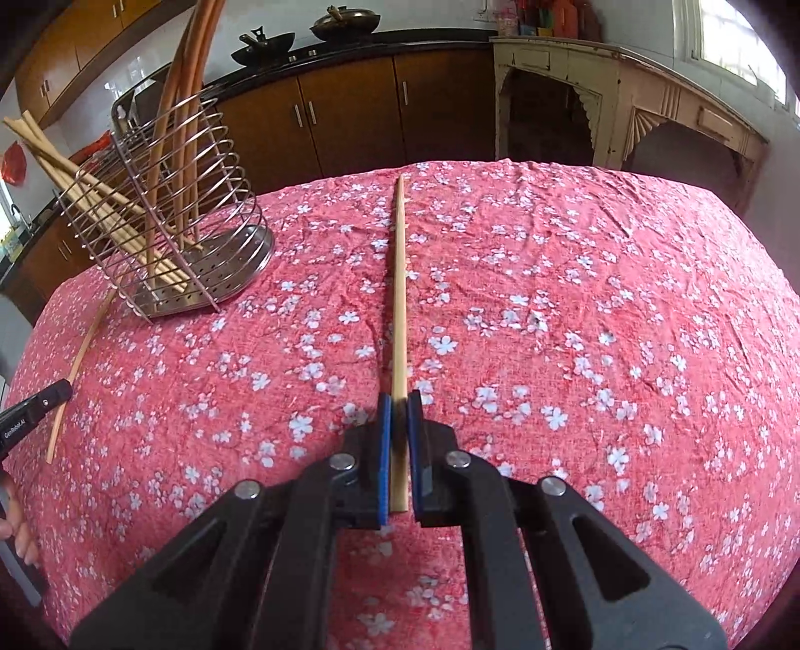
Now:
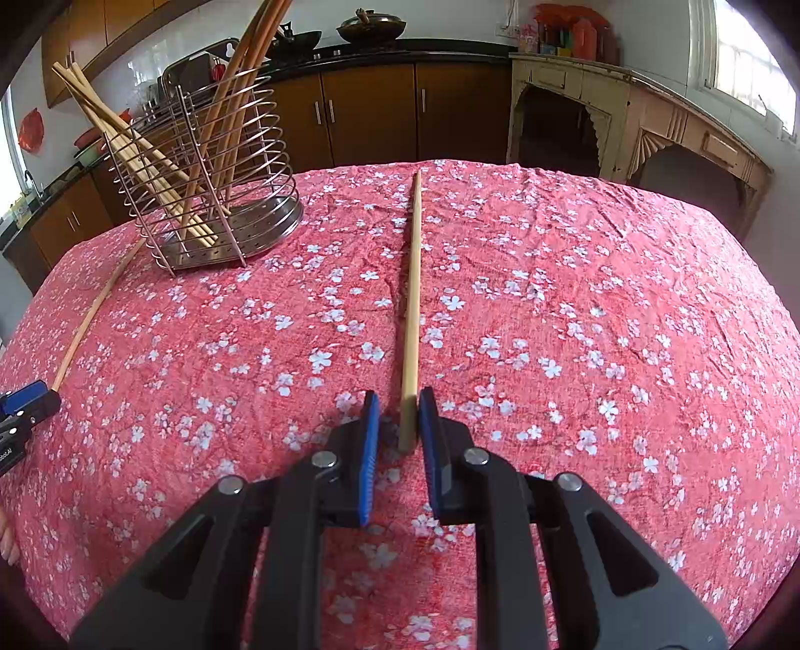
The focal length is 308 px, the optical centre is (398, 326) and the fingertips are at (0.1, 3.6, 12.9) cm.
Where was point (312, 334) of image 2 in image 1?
[290, 395]
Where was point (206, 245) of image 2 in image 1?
[179, 291]
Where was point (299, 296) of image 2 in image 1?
[275, 348]
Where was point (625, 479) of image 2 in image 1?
[632, 531]
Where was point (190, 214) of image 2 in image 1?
[155, 263]
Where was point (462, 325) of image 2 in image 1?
[454, 373]
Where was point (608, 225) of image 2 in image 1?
[612, 224]
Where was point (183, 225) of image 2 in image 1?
[150, 275]
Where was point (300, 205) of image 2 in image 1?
[271, 233]
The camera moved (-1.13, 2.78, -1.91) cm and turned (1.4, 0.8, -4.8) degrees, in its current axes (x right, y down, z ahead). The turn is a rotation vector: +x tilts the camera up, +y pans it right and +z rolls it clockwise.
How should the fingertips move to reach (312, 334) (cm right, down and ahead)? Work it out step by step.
In image 1: (290, 395)
Lens distortion: small
With the camera's turn undone = (290, 395) rotated by (-1.4, -0.8, 4.8) degrees = (279, 394)
Shift in y = 394 − 334 = 60 px
Pixels from centre = 394 − 326 = 68 px
Depth = (focal length × move down − pixels from centre × move ahead) ÷ shift = (308 × 2.78 − 68 × (-1.91)) ÷ 60 = (856.24 − (-129.88)) ÷ 60 = 986.12 ÷ 60 = 16.4 cm
Right of the camera = (x − centre x) × depth ÷ focal length = (312 − 398) × 16.4 ÷ 308 = -4.6 cm
Down from the camera = (y − centre y) × depth ÷ focal length = (334 − 326) × 16.4 ÷ 308 = 0.4 cm
Offset = (right, down, depth) − fingertips = (-4.6, 0.4, 16.4) − (0.1, 3.6, 12.9) = (-4.7, -3.2, 3.5) cm
Is that point where the fingertips would close? no
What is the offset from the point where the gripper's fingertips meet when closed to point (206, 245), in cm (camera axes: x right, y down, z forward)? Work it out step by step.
In image 1: (179, 291)
Lens distortion: too large to triangulate
Estimated depth ≈ 20.4 cm
Right of the camera ≈ -15.3 cm
Down from the camera ≈ -6.4 cm
Offset = (right, down, depth) − fingertips = (-15.3, -6.4, 20.4) − (0.1, 3.6, 12.9) = (-15.4, -10.0, 7.5) cm
Is that point where the fingertips would close? no
